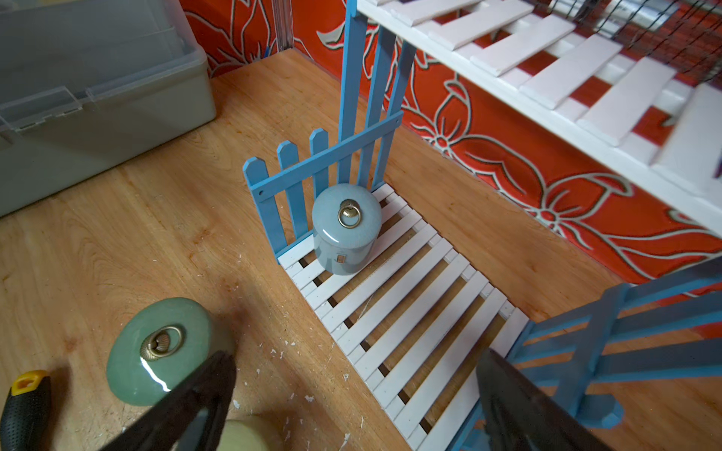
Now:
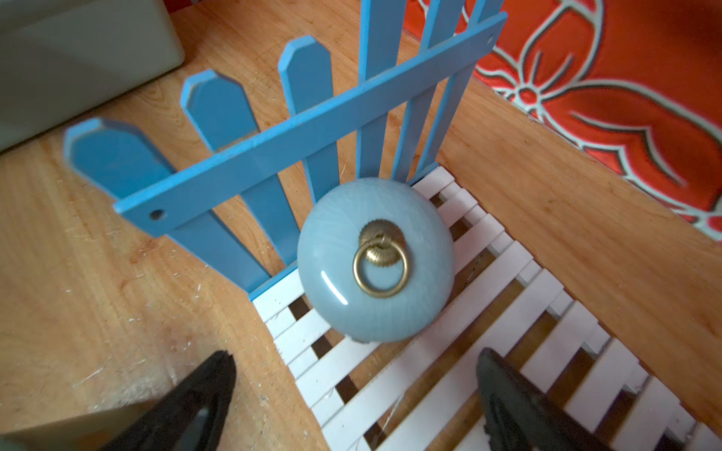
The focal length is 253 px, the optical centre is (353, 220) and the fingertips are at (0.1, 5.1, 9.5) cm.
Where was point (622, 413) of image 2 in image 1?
[477, 306]
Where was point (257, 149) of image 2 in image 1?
[298, 169]
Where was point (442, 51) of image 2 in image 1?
[374, 128]
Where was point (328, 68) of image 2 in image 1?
[327, 140]
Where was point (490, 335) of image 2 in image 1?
[411, 272]
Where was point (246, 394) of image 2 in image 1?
[275, 311]
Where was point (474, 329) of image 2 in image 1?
[402, 270]
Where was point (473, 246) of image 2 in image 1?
[403, 227]
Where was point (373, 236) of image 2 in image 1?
[346, 204]
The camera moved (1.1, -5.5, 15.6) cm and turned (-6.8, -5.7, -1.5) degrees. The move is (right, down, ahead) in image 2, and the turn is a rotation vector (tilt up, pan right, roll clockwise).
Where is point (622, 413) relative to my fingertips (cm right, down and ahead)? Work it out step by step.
Match in image 1: (477, 306)
Lens distortion: small
Without the rotation = (477, 306) rotated by (6.8, 5.7, 1.5) degrees = (503, 281)
Shift in y = 281 - 413 = -132 px
Pixels from centre = 281 - 220 = 61 px
Depth = (focal length * move down - pixels from centre * move ahead) / shift = (253 * (-5.5) - 61 * 15.6) / (-132) = (-1391.5 - 951.6) / (-132) = -2343.1 / (-132) = 17.8 cm
Right of the camera ≈ 19.0 cm
Down from the camera ≈ 12.8 cm
From the fingertips = (right, down, depth) - fingertips = (19.0, 12.8, 17.8) - (0.1, 5.1, 9.5) = (18.9, 7.7, 8.3) cm
Between the fingers? no
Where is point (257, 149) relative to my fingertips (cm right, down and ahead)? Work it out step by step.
Match in image 1: (298, 169)
Lens distortion: small
Without the rotation = (298, 169) rotated by (6.8, 5.7, 1.5) degrees = (324, 137)
Shift in x = 324 - 257 = 67 px
Pixels from centre = 324 - 353 = -29 px
Depth = (focal length * move right - pixels from centre * move ahead) / shift = (253 * 1.1 - (-29) * 15.6) / 67 = (278.3 - (-452.4)) / 67 = 730.7 / 67 = 10.9 cm
Right of the camera ≈ -4.2 cm
Down from the camera ≈ -2.8 cm
From the fingertips = (right, down, depth) - fingertips = (-4.2, -2.8, 10.9) - (0.1, 5.1, 9.5) = (-4.3, -7.9, 1.4) cm
Between the fingers? no
